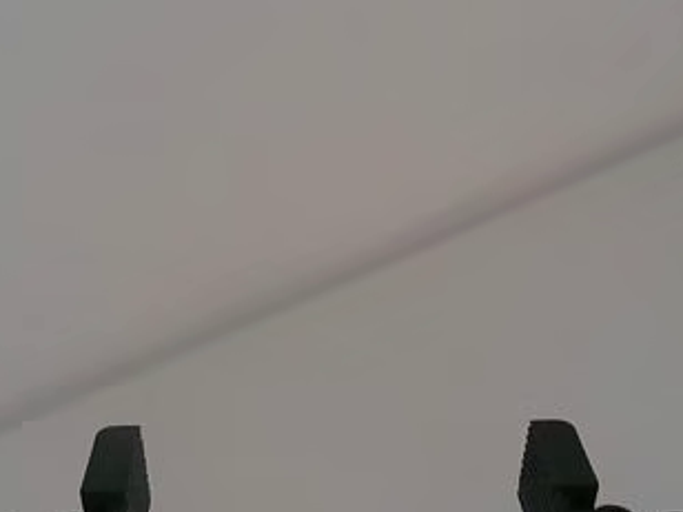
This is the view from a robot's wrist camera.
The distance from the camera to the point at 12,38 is 331 mm.
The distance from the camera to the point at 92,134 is 361 mm.
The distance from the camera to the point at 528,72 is 462 mm.
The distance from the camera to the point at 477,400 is 340 mm.
